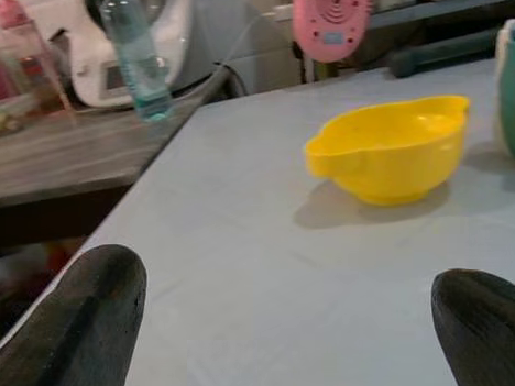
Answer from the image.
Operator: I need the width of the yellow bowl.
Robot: approx. 4.2 in
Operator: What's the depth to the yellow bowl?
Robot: approx. 11.4 in
